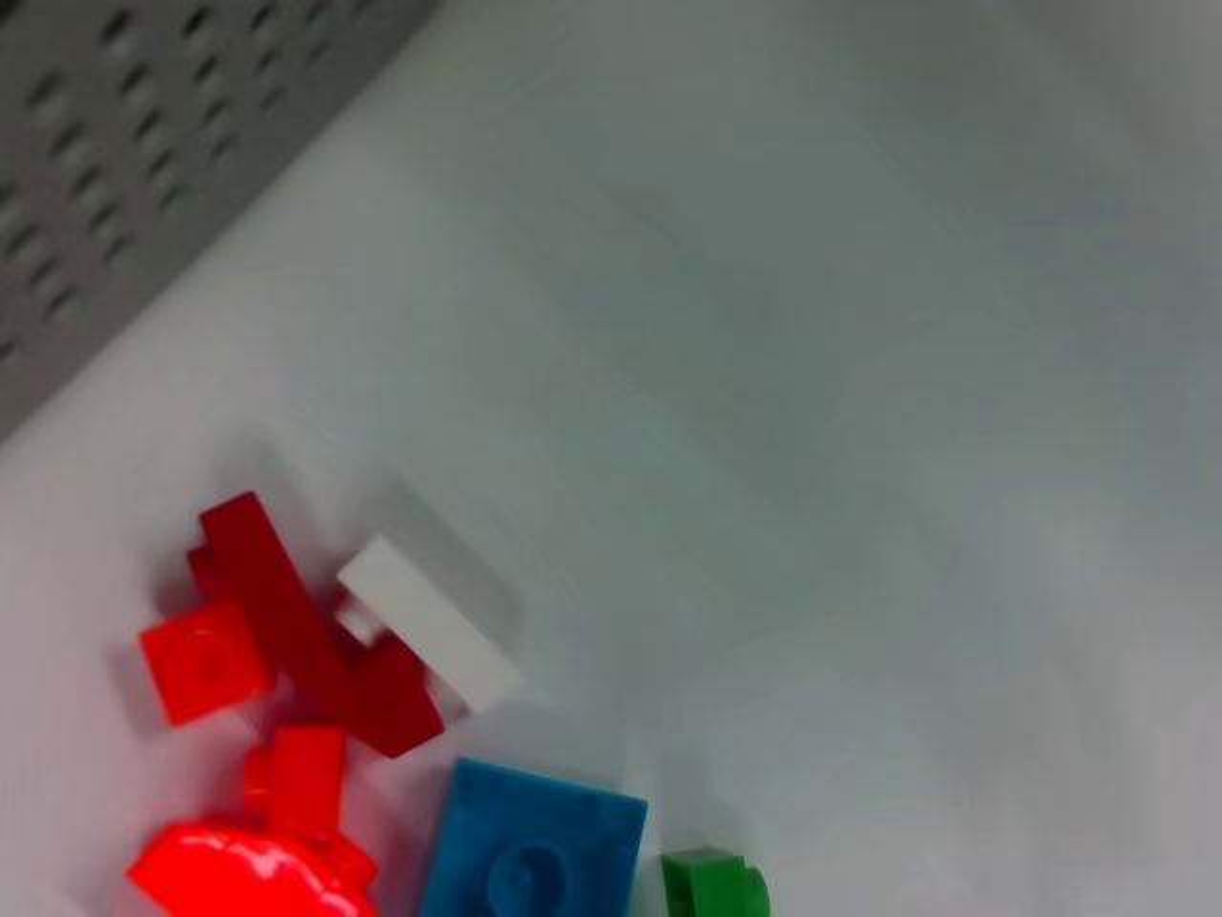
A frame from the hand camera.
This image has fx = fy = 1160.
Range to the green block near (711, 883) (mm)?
Somewhere near 183mm.
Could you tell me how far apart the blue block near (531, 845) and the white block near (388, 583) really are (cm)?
Best guess: 4.7cm.
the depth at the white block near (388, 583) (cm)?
Maybe 18.2cm.
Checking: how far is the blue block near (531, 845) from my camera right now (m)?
Somewhere near 0.184m.
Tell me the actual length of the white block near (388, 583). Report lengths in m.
I'd say 0.032m.
